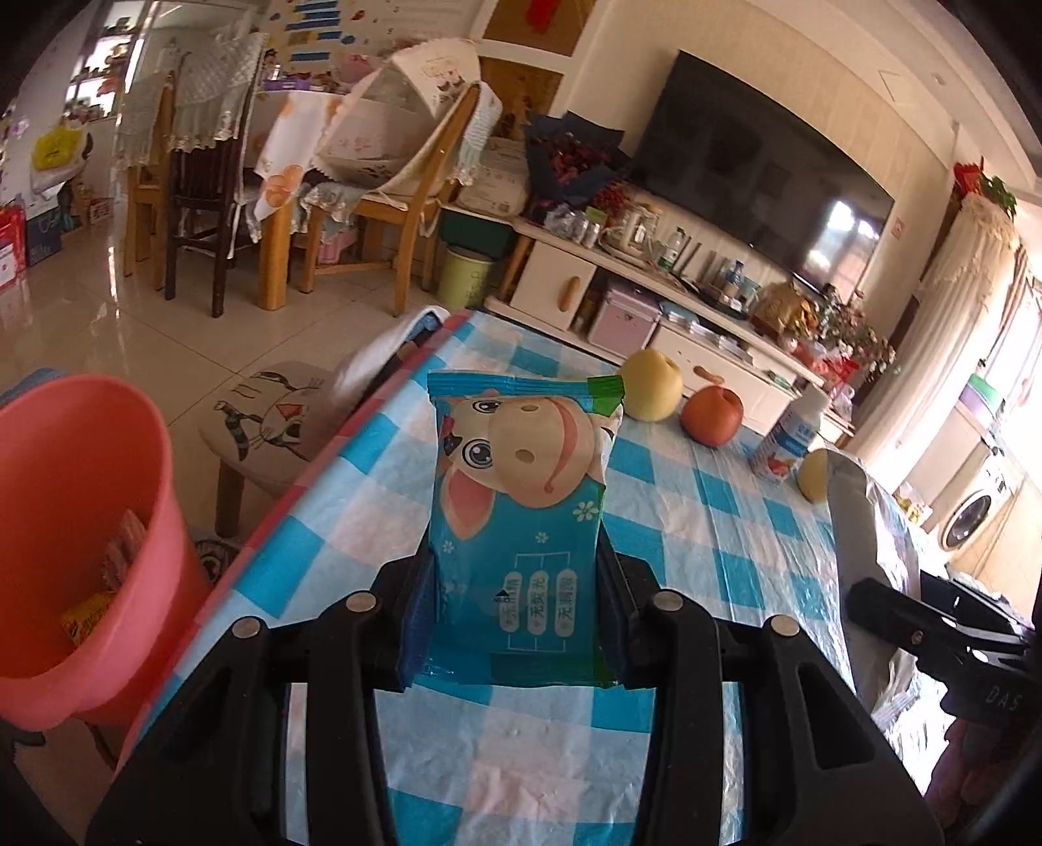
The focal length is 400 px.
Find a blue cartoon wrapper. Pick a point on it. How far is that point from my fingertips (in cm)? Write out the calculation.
Where the fingertips would meet: at (514, 529), depth ~ 13.1 cm
Blue cartoon wrapper: at (522, 448), depth ~ 11.5 cm
Ahead = object depth - fingertip depth = 11.5 - 13.1 = -1.6 cm
Right of the fingertips ~ 0.3 cm
Down from the fingertips ~ -2.8 cm
Total distance = sqrt(ahead**2 + right**2 + down**2) = sqrt((-1.6)**2 + 0.3**2 + (-2.8)**2) = 3.2 cm
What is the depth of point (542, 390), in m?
0.128
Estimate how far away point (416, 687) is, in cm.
15.7
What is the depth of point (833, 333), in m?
1.396
